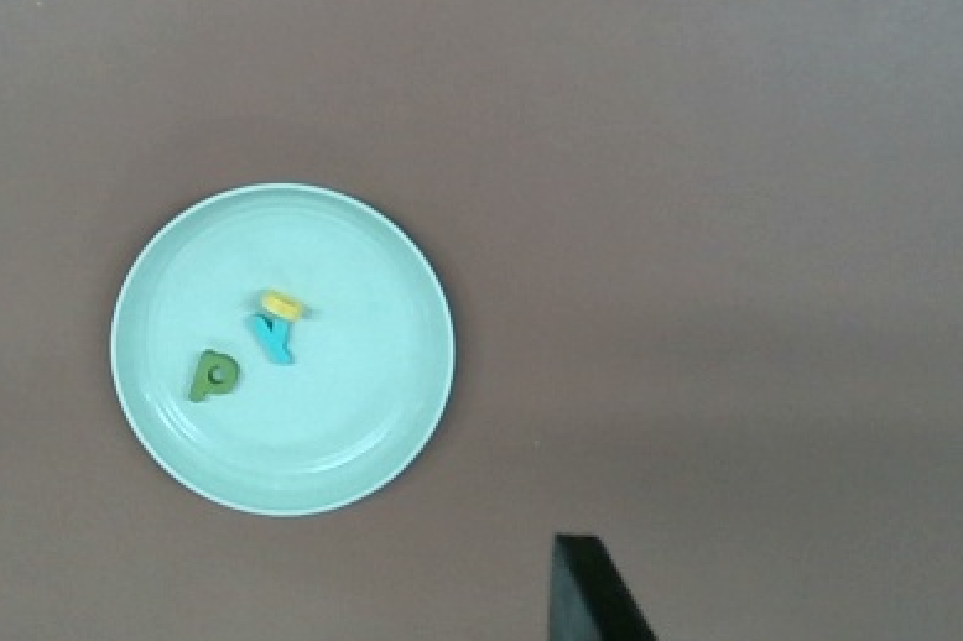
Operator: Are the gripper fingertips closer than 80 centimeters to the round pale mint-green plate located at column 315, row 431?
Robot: Yes.
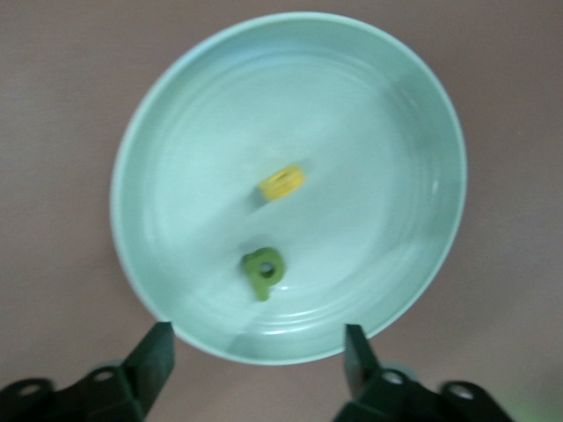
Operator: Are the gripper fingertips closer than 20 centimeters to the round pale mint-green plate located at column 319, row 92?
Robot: Yes.
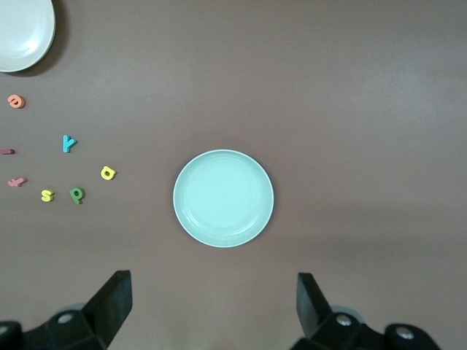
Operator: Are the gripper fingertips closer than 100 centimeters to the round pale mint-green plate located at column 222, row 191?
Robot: Yes.
